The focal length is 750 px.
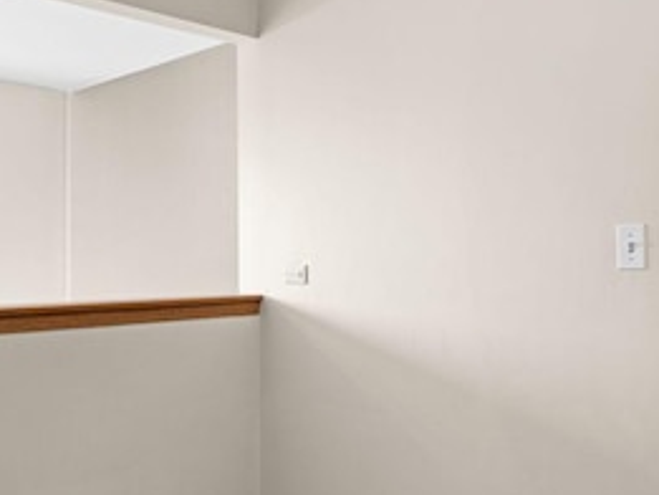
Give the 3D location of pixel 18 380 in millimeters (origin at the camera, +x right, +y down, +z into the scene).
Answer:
(-1018, 436, 2429)

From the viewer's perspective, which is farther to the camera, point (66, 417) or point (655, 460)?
point (66, 417)

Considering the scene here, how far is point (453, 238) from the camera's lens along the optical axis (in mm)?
2504

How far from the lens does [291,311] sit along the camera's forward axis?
10.1 ft

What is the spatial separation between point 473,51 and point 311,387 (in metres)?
1.41

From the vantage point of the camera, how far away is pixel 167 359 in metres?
2.84

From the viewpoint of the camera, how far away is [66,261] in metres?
5.93

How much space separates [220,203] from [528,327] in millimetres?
2736

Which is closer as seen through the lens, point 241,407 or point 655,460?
point 655,460

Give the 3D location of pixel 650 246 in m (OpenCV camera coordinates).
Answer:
(0.87, 0.00, 2.05)

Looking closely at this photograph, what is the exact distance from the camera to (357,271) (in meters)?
2.81

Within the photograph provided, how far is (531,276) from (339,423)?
100cm

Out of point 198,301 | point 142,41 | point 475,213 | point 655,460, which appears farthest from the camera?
point 142,41

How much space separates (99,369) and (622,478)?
1.74 meters

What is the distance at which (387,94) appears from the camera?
2.71m

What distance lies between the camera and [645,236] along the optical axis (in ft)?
6.74

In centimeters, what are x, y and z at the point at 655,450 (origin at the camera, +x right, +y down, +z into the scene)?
(89, 55, 203)

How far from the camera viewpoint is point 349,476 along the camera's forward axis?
2.82m

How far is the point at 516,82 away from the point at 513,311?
72 cm

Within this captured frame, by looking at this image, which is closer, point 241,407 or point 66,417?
point 66,417

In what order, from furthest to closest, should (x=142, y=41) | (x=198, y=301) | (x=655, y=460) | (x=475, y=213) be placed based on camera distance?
1. (x=142, y=41)
2. (x=198, y=301)
3. (x=475, y=213)
4. (x=655, y=460)

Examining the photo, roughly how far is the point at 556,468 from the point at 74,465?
160cm

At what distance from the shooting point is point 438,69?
2.55m
